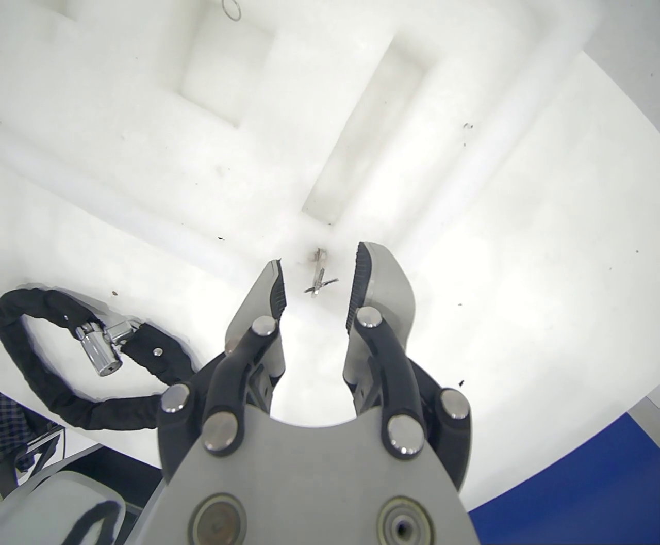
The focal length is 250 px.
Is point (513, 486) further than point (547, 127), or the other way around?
point (513, 486)

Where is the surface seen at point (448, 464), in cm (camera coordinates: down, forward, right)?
(5.0, 5.8, 3.2)

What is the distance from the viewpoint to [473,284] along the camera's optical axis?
0.187 meters

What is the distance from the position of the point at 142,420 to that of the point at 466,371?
13.08 inches

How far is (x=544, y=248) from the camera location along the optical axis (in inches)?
6.74

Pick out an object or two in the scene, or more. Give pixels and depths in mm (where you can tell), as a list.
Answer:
- chain lock [87,413]
- key [319,276]
- foam tray [129,170]: 130 mm

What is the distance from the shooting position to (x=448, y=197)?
126 millimetres

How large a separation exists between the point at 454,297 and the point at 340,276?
10.6cm

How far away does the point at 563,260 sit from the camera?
17.4cm

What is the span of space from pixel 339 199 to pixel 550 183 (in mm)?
147

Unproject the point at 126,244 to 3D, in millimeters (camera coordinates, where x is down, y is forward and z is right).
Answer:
(-15, 191, -156)

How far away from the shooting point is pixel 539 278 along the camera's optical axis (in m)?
0.181

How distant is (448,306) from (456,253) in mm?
46

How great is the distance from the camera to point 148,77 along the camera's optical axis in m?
0.115

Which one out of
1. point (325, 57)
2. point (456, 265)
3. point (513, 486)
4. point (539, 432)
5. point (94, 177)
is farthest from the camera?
point (513, 486)

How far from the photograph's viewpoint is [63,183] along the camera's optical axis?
13.1 centimetres

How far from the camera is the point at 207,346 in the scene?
229 mm

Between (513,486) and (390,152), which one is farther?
(513,486)
